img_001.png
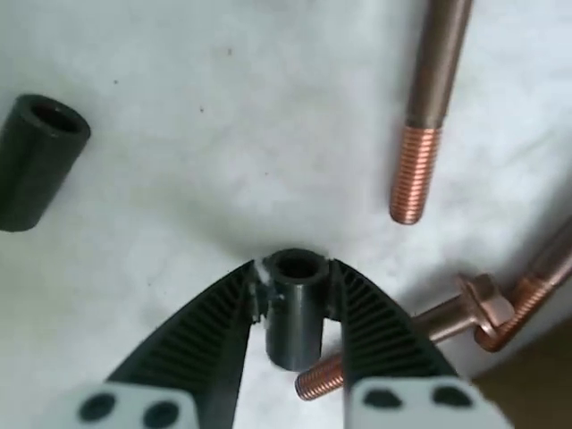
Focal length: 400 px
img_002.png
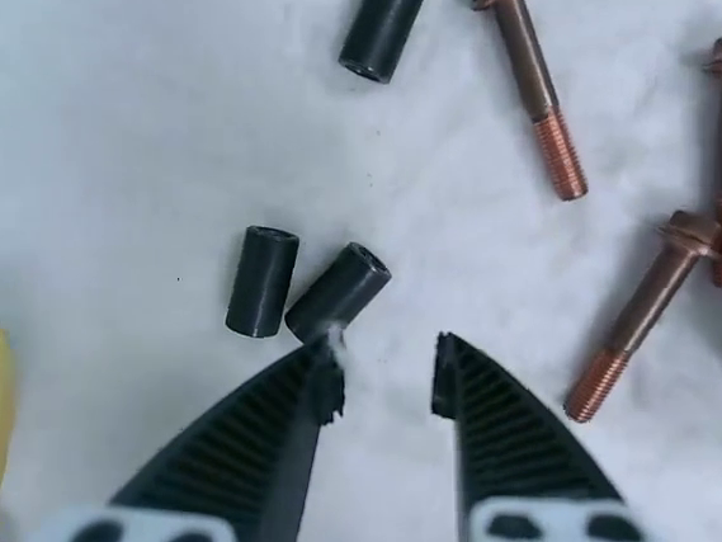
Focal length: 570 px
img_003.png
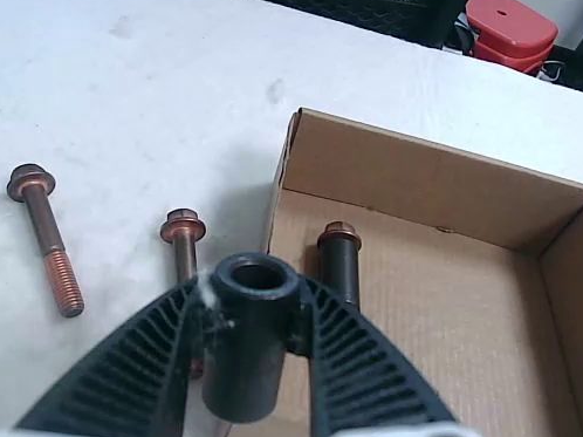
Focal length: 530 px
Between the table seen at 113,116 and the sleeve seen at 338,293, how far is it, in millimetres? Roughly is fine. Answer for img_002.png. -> Approximately 100 millimetres.
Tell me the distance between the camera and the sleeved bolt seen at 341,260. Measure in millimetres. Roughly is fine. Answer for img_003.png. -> Estimated at 290 millimetres.
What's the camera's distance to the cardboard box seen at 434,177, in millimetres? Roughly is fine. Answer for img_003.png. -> It's about 325 millimetres away.
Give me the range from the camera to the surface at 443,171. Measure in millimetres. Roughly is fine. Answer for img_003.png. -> The camera is 319 millimetres from the surface at 443,171.
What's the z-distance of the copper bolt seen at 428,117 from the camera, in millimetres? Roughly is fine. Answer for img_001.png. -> Somewhere near 108 millimetres.
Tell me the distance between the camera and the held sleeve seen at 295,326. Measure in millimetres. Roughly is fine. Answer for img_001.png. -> It's roughly 123 millimetres from the lens.
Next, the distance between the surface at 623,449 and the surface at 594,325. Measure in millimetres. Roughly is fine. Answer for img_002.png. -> Best guess: 45 millimetres.
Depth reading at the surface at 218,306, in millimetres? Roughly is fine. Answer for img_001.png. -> About 109 millimetres.
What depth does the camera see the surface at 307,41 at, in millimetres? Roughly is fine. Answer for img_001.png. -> The depth is 109 millimetres.
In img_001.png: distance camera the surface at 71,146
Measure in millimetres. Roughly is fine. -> Somewhere near 110 millimetres.
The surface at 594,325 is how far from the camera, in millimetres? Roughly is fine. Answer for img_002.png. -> Estimated at 190 millimetres.
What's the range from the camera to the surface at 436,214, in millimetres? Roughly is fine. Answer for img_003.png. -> Close to 352 millimetres.
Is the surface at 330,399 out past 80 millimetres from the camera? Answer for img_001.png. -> Yes.
